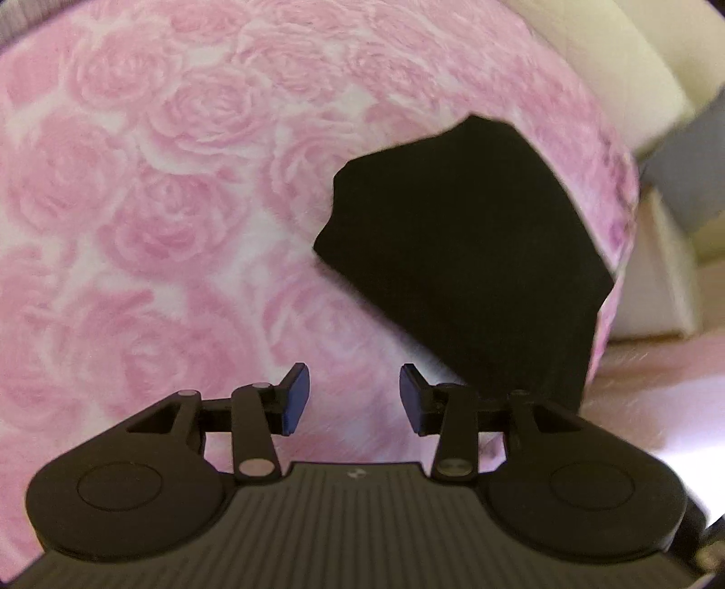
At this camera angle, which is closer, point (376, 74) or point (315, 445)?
point (315, 445)

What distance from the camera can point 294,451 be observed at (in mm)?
210

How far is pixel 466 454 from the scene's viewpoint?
6.6 cm

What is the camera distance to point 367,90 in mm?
320

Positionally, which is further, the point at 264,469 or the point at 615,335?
the point at 615,335

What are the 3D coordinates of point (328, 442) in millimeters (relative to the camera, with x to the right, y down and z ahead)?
(-18, 105, 218)

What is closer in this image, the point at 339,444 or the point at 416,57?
the point at 339,444

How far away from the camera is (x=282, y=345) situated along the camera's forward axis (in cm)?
22.7

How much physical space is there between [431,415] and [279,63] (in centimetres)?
34.8

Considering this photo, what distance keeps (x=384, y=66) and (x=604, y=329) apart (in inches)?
17.39

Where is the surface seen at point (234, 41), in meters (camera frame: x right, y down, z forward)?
(-0.129, -0.268, 0.277)

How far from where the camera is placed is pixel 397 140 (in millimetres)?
311

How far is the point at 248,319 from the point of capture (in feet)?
0.734

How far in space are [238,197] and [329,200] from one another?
0.239 feet

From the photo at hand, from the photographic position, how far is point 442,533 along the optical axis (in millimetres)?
44

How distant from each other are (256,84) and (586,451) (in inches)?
13.86

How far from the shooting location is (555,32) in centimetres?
54.6

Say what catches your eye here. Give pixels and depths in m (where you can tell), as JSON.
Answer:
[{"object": "pink rose-patterned bedspread", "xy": [172, 190], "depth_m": 0.227}, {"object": "black folded garment", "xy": [461, 254]}]
